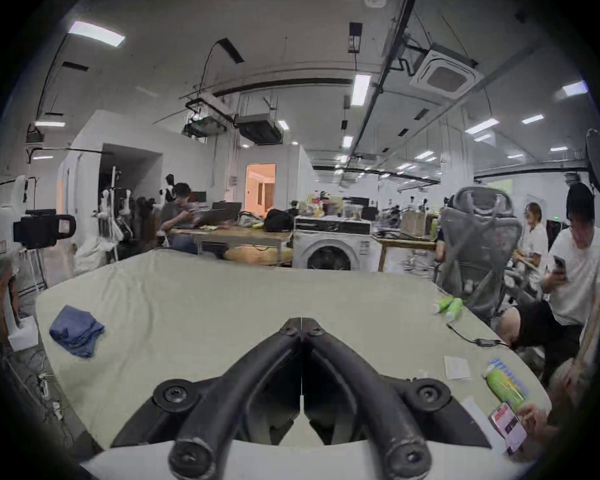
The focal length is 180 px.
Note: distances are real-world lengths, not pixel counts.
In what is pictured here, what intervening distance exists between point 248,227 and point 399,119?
8486 millimetres

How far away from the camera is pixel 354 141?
21.788ft

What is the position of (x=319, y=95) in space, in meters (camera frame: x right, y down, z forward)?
(0.712, -5.300, 5.325)

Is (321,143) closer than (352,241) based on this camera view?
No

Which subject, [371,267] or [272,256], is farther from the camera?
[272,256]

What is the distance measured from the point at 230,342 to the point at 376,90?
15.304ft

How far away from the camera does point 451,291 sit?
0.809 m

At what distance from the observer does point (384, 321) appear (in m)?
0.552

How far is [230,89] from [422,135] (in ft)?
23.816

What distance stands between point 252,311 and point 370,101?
498.1 centimetres

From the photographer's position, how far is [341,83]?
2.823 meters

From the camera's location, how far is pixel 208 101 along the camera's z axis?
3.071 meters

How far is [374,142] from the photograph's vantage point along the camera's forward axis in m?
7.230

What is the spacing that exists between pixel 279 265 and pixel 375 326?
106.4cm

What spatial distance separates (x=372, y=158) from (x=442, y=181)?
3.423m

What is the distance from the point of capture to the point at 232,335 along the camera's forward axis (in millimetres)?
460

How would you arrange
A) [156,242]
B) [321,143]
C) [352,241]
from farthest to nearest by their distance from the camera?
[321,143]
[156,242]
[352,241]

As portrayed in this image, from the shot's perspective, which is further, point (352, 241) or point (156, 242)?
point (156, 242)

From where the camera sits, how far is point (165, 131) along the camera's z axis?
11.607 ft

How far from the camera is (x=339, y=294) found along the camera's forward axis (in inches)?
30.58

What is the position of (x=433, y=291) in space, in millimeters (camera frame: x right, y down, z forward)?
(692, 268, 756)

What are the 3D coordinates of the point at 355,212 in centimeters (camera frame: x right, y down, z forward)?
(45.4, -22.7, 143.4)

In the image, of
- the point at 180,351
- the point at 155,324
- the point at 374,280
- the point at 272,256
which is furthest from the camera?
the point at 272,256
